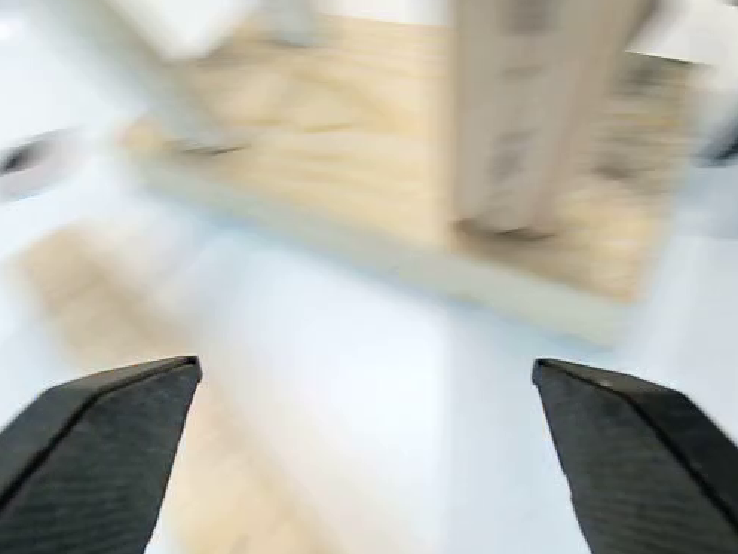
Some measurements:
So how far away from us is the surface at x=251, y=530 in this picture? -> 13.4 cm
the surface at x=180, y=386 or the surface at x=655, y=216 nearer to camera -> the surface at x=180, y=386
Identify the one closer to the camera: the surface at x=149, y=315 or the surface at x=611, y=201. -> the surface at x=611, y=201
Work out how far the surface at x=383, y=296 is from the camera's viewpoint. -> 19.9 cm
